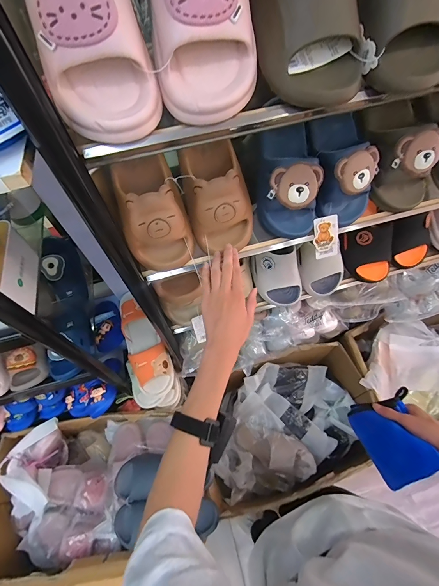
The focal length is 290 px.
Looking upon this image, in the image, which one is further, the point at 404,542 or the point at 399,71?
the point at 404,542

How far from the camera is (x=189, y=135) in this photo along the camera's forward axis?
1.120 ft

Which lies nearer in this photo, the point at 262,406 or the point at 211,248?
the point at 211,248

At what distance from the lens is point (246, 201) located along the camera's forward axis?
1.718ft

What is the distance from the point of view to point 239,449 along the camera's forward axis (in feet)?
3.583

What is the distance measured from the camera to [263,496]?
1.065m

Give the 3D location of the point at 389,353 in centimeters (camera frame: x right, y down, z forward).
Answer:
(58.8, 20.9, 101.4)

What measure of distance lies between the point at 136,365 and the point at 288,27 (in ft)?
2.524

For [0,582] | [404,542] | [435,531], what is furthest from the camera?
[435,531]

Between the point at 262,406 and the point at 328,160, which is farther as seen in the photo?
the point at 262,406

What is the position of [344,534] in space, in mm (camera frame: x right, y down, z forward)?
(184, 356, 432)

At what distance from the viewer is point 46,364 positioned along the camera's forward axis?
729mm

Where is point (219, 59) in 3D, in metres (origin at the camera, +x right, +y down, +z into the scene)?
(0.000, -0.250, 0.313)

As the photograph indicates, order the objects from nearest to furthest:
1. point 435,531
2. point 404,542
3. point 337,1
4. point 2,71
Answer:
point 2,71 < point 337,1 < point 404,542 < point 435,531

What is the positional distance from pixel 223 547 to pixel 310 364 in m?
0.885

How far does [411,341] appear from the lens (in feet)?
3.315

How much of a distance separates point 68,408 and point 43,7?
93.7 cm

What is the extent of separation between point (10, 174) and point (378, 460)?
0.732 metres

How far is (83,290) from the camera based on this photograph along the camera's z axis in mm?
862

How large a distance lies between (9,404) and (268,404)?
82.3cm

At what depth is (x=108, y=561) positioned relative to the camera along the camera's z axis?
772mm

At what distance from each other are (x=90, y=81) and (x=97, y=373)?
608 millimetres

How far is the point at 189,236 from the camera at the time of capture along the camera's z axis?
1.741 ft
